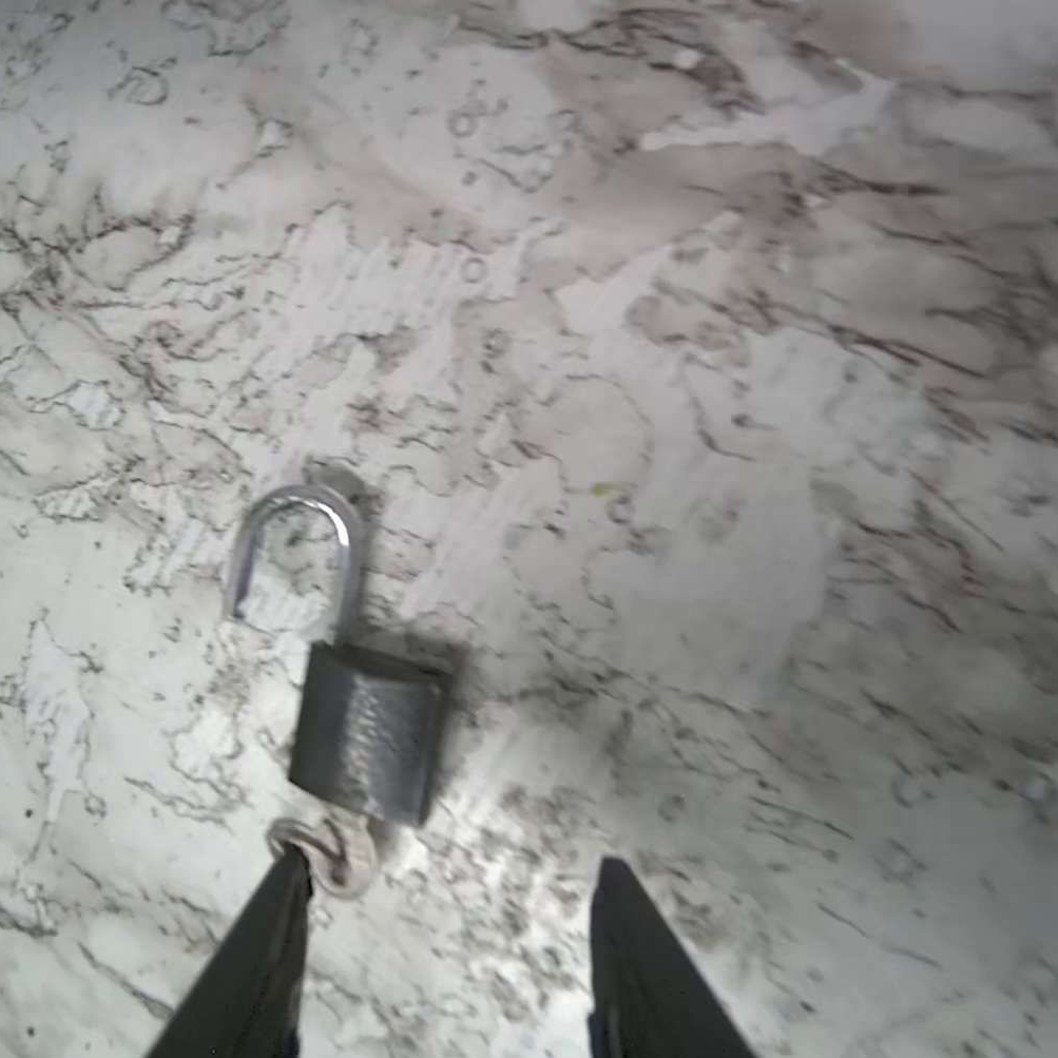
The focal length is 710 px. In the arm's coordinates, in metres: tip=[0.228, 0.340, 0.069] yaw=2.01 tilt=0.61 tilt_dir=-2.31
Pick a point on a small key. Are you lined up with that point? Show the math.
Small key: pixel (341, 853)
Where the gripper would land if lowered vertically: (515, 781)
Error right in the picture ≈ -0.035 m
Error up in the picture ≈ -0.014 m
Picture right, in the arm's axes = (cos(yaw), sin(yaw)) = (cos(2.01), sin(2.01)) = (-0.425, 0.905)
Picture up, in the arm's axes = (-sin(yaw), cos(yaw)) = (-0.905, -0.425)
Move = error right × picture right + error up × picture up = -0.035 × (-0.425, 0.905) + (-0.014) × (-0.905, -0.425) = (0.028, -0.026) m
Goal = tip + move = (0.228, 0.340) + (0.028, -0.026) = (0.256, 0.314) m
Distance to move = √(0.028² + (-0.026)²) = 0.038 m
Lined up (within 0.02 m)? 0.038 ≥ 0.02, so no
